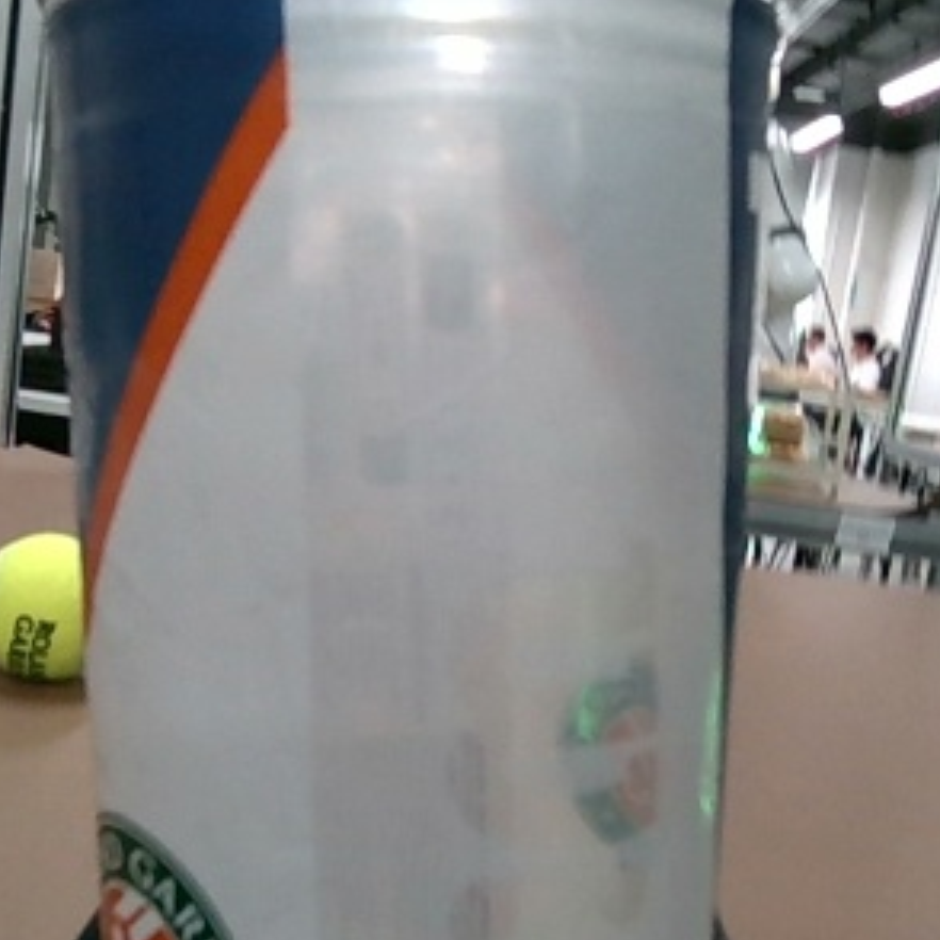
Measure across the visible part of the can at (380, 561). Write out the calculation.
True size ~ 5.8 cm
Endpoints: (87, 561), (740, 561)
Size in the image = 740 - 87 = 653 px
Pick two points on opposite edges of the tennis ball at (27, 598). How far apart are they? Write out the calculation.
True size ~ 6.5 cm
Endpoints: (27, 538), (27, 679)
Size in the image = 679 - 538 = 141 px
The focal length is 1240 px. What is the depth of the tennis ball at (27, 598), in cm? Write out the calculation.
Distance = focal length * true size / size in the image = 1240 * 6.5 / 141 = 57.2 cm
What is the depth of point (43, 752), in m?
0.496
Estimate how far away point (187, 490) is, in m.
0.102
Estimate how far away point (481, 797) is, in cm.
10.4
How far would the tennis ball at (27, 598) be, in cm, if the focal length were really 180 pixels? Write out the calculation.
Distance = focal length * true size / size in the image = 180 * 6.5 / 141 = 8.3 cm
